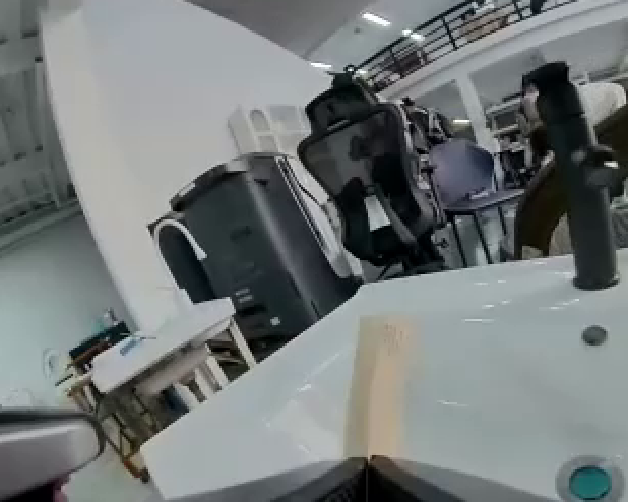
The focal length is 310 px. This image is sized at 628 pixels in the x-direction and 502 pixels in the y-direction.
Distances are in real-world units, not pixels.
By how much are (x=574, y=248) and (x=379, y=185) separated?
1228mm

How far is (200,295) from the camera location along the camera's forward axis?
187.2 centimetres

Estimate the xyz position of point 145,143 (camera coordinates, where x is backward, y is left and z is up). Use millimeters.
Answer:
(-2355, 1323, 862)

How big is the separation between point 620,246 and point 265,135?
9.532ft

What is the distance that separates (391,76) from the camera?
6.27m

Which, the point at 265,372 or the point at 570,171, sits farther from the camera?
the point at 265,372

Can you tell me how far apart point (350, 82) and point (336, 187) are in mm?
483

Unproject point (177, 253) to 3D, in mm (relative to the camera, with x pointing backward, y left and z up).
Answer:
(-1880, 830, 4)

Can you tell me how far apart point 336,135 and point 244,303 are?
0.92m

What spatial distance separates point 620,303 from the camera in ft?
0.57

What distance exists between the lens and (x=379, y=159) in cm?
138.6

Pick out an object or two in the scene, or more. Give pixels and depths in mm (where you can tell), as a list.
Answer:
- stick (383, 377)
- black faucet (588, 210): 209 mm
- green drain (590, 480)

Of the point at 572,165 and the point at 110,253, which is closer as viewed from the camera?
the point at 572,165

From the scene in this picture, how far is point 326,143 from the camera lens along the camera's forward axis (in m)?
1.42

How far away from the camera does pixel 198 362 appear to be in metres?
0.98

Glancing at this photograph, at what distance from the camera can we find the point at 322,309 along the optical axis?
4.958 feet

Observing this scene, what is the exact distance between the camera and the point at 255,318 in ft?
5.13

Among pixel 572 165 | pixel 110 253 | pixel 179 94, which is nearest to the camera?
pixel 572 165
